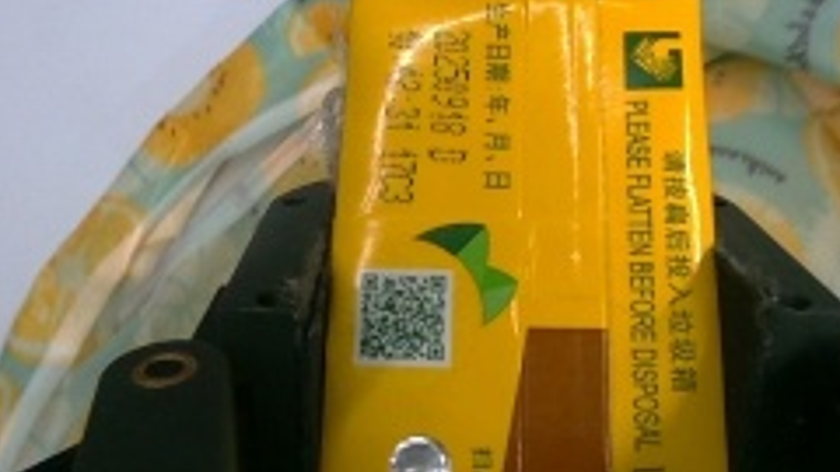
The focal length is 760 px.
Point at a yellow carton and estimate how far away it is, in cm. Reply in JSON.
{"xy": [474, 410], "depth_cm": 7.9}
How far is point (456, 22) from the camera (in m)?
0.091
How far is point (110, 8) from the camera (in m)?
0.281
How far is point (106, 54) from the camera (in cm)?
27.6
